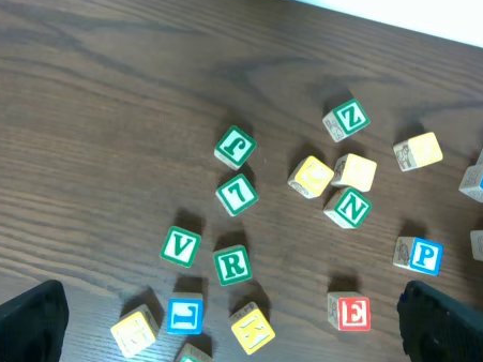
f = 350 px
(1) What is the distance that the fingertips are from the red-edged block at pixel <349, 317>, in mm? Use a full sentence.
Solution: From the end effector fingertips to the red-edged block at pixel <349, 317> it is 268 millimetres.
